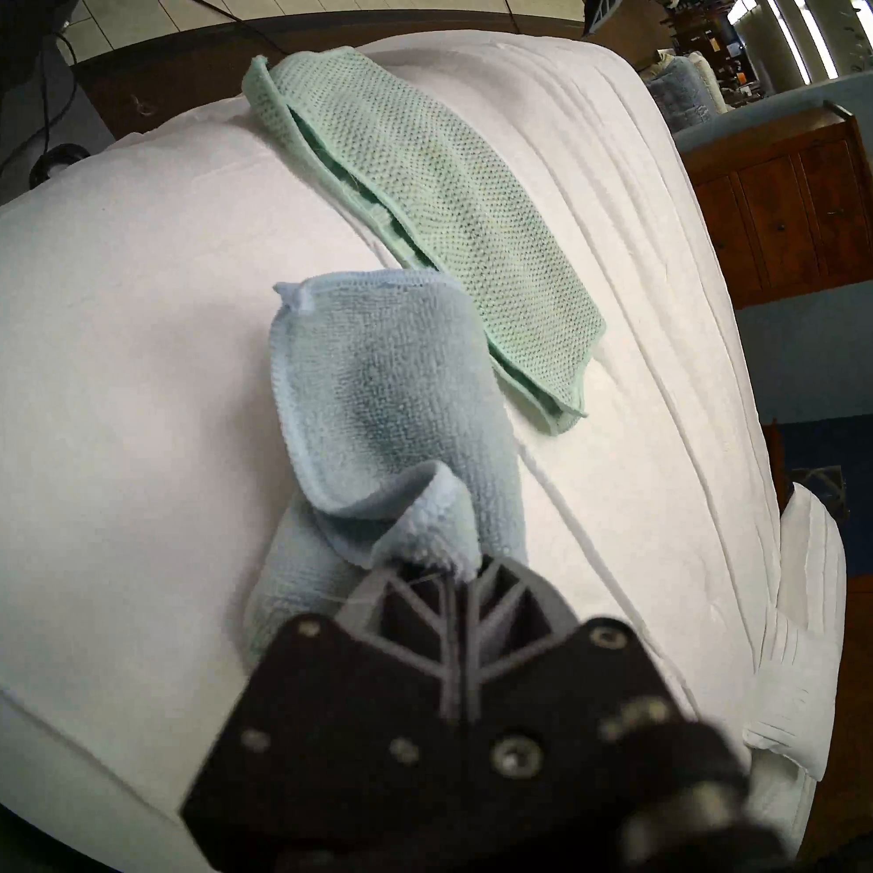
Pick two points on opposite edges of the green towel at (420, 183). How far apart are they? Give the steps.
Physical span ≈ 27.0 cm
Endpoints: (295, 53), (589, 360)
Apparent span = √((589 - 295)² + (360 - 53)²) = 425 px
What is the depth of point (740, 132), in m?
1.512
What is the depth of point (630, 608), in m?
0.320
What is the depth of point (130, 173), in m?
0.150
